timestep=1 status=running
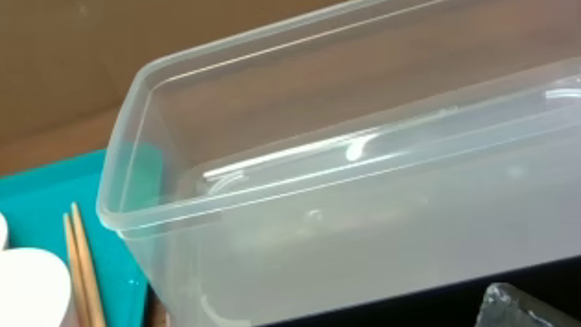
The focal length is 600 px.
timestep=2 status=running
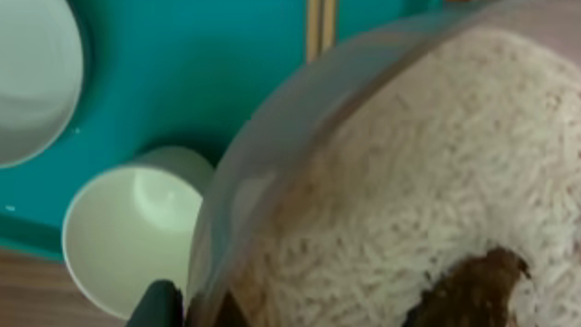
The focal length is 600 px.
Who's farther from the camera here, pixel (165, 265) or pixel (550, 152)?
pixel (165, 265)
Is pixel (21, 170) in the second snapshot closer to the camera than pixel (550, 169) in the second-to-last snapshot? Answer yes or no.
no
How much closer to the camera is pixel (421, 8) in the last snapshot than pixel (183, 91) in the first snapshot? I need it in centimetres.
9.6
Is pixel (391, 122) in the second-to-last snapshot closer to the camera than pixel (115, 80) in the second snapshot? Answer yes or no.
no
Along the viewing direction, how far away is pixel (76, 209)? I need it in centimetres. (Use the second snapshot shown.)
27.8
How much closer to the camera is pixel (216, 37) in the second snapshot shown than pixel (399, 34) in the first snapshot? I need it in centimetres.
8.6
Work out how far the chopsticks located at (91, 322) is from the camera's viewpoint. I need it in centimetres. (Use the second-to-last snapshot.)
34.7
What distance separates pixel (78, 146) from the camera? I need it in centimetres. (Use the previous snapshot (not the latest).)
57.9
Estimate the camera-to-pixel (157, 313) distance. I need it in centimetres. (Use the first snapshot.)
36.1
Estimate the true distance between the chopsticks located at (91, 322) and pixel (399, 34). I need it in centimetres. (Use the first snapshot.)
27.5
